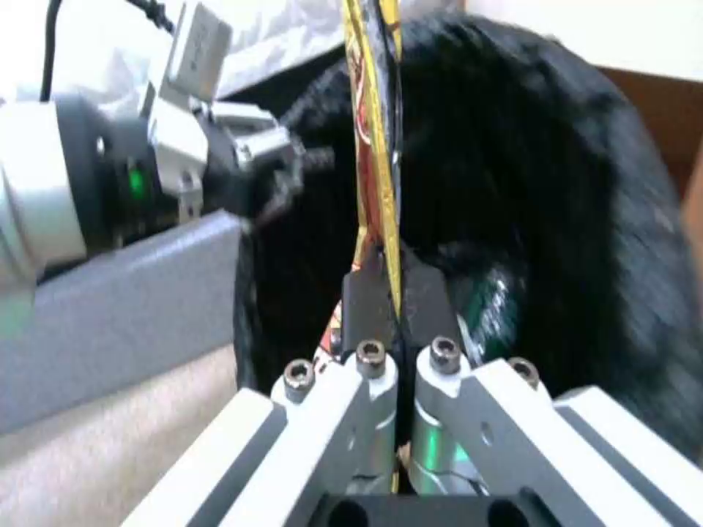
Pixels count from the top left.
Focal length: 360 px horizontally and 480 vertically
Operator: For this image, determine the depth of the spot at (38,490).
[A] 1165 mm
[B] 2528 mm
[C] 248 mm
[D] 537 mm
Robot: [D]
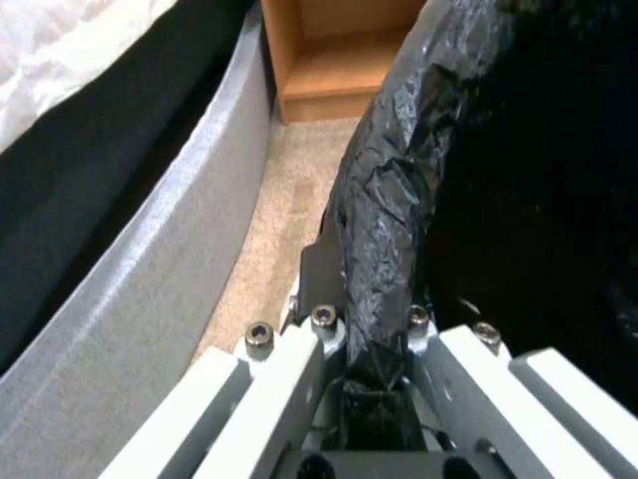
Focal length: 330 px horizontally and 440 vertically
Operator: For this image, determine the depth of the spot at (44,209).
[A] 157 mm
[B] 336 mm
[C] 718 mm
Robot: [B]
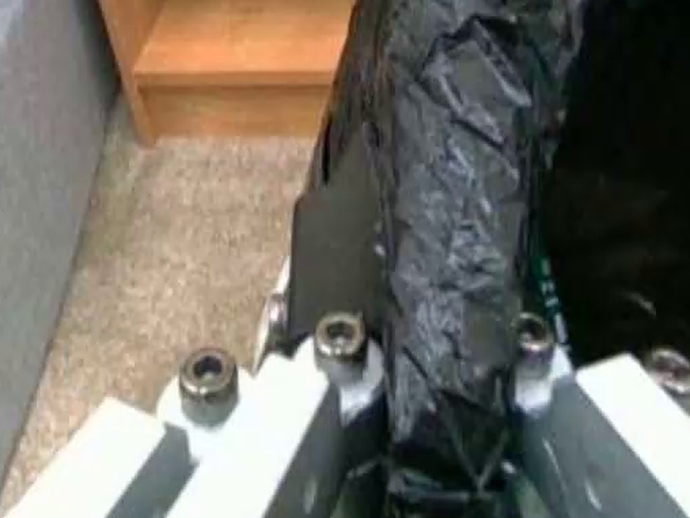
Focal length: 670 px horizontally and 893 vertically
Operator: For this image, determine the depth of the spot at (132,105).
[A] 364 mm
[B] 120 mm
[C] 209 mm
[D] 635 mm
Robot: [D]
